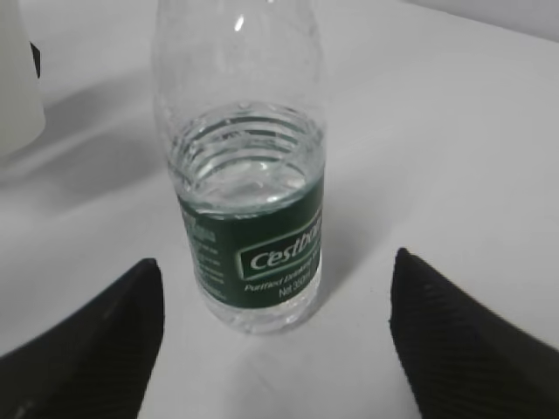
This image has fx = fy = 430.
> If the photo is trimmed a little at a time from the bottom, which of the green label at column 255, row 262 or the bottle at column 238, row 63 gets cut off first?
The green label
> Sorting items by how far they are from the camera, farthest first, does the green label at column 255, row 262 come after the bottle at column 238, row 63?
Yes
